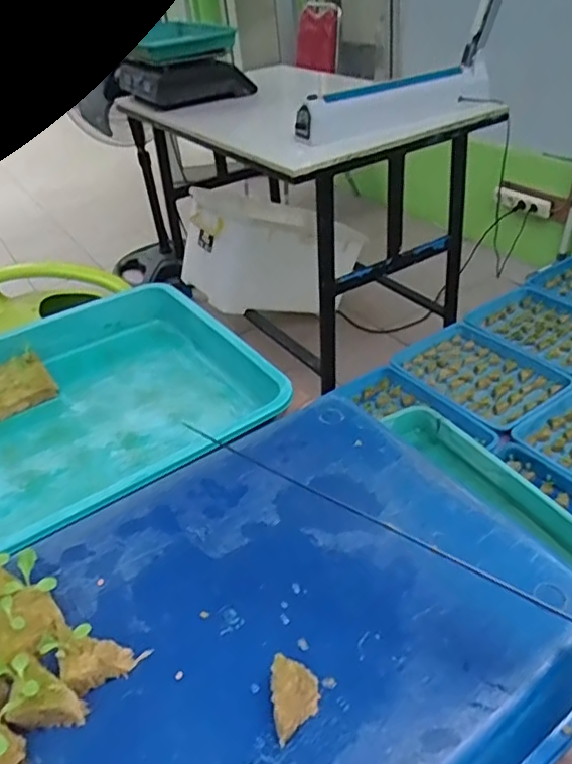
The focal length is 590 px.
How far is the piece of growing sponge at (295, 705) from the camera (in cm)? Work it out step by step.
Edge pixels: (277, 653), (287, 742)
True size ≈ 4.6 cm
Size in the image = √((287 - 277)² + (742 - 653)²) = 90 px
Distance from the camera = focal length × true size / size in the image = 590 × 4.6 / 90 = 30.2 cm
